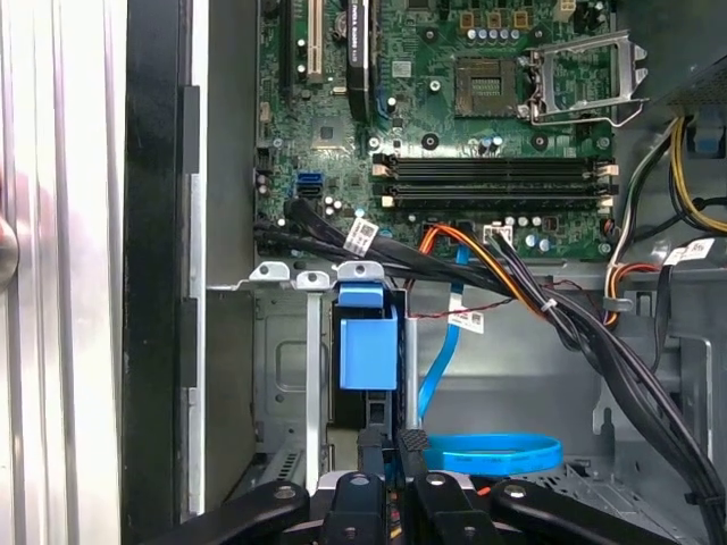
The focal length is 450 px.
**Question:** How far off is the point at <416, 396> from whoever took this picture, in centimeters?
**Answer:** 18.1 cm

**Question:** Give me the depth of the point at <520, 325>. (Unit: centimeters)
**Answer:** 32.5 cm

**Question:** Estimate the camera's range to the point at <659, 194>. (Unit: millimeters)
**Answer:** 315 mm

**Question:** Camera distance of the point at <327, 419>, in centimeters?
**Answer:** 17.4 cm

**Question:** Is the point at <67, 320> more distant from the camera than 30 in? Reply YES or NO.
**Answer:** NO

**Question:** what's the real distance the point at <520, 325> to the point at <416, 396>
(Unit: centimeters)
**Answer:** 17.2 cm

